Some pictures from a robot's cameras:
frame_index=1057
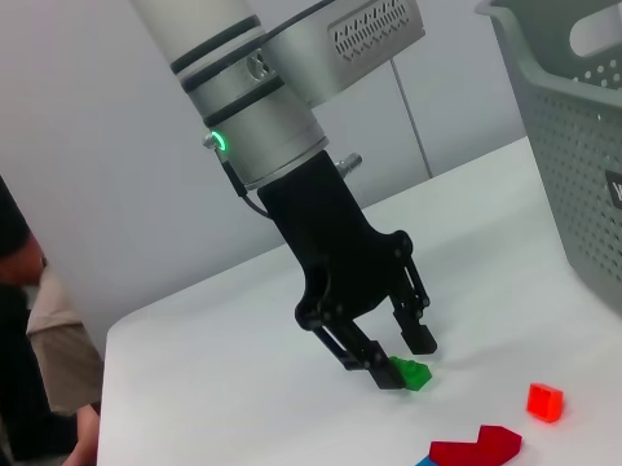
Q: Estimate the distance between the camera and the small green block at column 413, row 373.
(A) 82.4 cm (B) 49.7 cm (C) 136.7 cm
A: (B)
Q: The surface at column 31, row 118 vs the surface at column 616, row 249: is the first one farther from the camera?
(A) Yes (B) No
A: (A)
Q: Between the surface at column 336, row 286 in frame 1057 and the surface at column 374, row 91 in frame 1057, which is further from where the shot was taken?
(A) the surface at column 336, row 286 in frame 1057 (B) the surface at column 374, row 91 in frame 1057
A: (B)
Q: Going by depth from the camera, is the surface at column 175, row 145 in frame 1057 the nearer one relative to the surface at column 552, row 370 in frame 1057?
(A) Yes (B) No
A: (B)
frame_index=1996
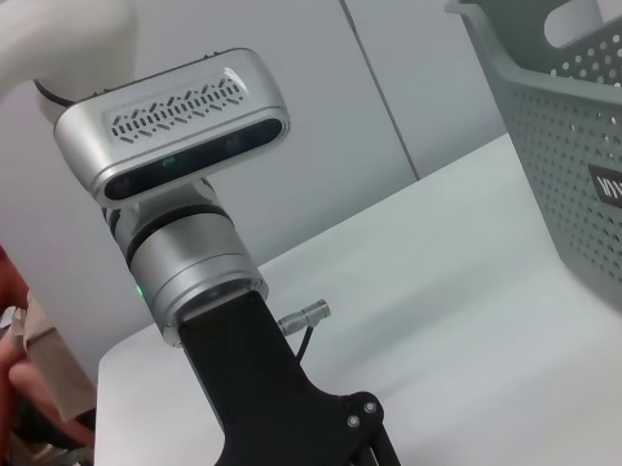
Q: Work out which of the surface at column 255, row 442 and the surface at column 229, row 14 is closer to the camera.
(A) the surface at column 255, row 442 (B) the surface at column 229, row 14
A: (A)
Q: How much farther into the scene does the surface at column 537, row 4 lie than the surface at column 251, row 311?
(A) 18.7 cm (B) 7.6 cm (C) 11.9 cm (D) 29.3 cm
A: (C)
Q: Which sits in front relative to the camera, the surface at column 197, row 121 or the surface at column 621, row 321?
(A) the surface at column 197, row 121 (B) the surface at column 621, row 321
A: (A)
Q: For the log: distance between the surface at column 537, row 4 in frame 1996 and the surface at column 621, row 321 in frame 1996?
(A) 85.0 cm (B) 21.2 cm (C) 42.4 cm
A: (B)
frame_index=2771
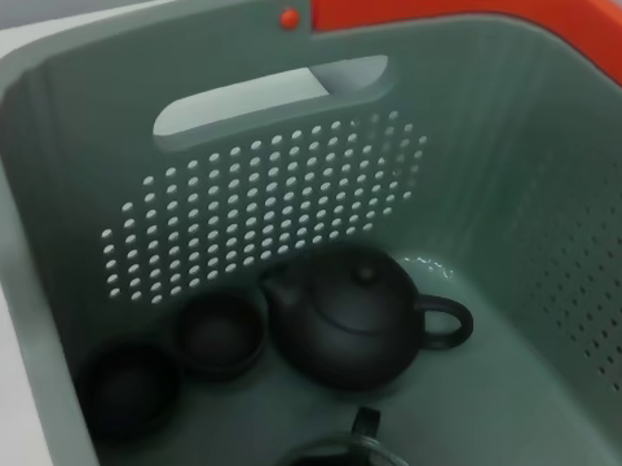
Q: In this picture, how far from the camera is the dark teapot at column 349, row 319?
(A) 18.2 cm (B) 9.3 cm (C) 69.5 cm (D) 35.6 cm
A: (D)
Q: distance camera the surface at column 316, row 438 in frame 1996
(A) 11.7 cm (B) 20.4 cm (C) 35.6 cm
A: (C)
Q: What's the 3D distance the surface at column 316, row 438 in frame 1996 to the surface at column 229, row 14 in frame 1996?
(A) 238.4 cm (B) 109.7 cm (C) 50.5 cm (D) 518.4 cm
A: (C)
